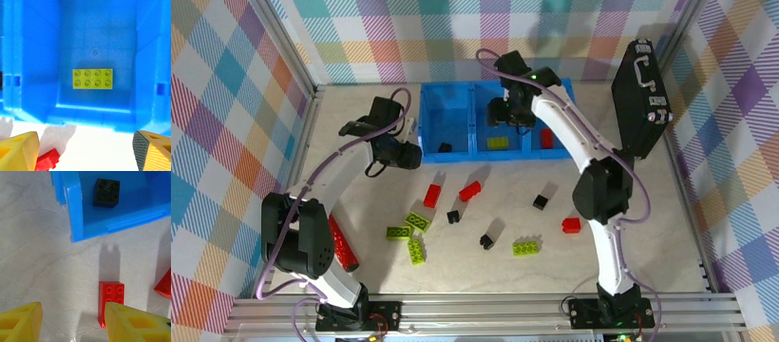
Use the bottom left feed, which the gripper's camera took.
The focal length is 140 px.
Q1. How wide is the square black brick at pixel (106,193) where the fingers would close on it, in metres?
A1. 0.033 metres

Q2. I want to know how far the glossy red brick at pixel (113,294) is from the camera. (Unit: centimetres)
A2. 19.3 centimetres

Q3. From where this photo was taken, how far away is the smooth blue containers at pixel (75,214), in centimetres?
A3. 12.1 centimetres

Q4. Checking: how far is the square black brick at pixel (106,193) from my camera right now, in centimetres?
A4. 19.0 centimetres

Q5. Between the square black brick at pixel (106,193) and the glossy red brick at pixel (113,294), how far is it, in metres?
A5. 0.140 metres

